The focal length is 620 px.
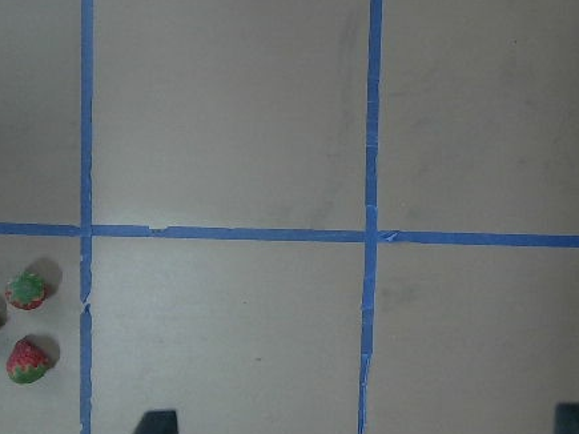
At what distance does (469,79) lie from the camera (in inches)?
19.86

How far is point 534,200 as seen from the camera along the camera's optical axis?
20.06 inches

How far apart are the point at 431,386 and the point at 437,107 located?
0.238 metres

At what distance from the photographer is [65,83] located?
531 millimetres

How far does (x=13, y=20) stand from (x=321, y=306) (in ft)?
1.172

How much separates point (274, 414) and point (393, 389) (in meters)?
0.105

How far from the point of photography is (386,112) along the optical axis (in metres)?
0.512

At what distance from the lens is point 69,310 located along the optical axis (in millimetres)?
550

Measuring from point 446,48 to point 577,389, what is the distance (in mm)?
310

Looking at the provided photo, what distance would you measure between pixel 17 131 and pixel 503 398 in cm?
47.6

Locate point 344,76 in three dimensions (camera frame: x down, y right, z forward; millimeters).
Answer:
(-117, 46, 512)

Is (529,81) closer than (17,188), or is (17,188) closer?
(529,81)

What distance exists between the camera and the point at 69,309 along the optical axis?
54.9cm

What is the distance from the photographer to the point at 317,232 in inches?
20.73

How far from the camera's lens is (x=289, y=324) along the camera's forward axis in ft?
1.758

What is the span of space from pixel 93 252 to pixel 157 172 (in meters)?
0.090

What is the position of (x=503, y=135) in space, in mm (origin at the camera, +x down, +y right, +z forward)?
(-68, 178, 506)

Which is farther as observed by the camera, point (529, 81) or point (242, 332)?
point (242, 332)

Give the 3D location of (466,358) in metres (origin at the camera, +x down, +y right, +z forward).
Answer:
(0.121, 0.151, 0.526)

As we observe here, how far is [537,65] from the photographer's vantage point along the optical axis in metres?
0.499

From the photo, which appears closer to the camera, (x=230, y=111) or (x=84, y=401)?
(x=230, y=111)
